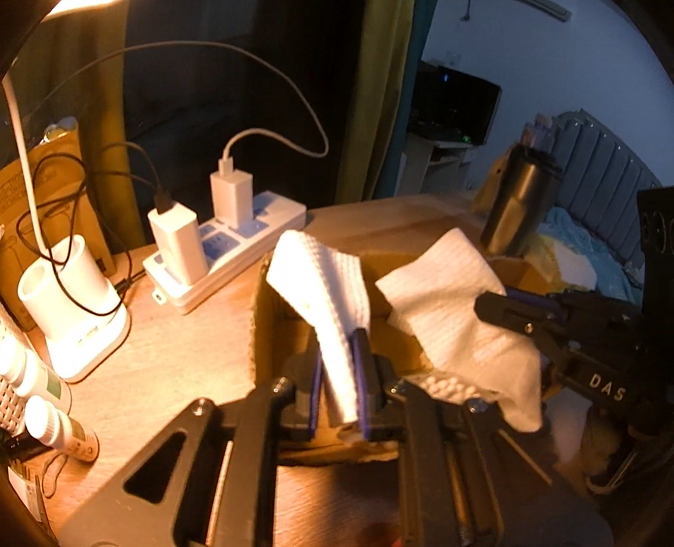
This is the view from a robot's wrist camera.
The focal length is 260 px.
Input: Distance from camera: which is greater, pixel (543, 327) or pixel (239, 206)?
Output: Looks like pixel (239, 206).
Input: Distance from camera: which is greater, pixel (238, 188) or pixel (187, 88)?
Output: Looks like pixel (187, 88).
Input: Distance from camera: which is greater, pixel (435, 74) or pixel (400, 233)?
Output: Looks like pixel (435, 74).
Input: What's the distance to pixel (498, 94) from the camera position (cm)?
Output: The depth is 107.0 cm.
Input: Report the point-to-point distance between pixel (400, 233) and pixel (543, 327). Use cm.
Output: They're about 25.4 cm apart.
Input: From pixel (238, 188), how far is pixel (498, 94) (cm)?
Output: About 172.8 cm, straight-line.
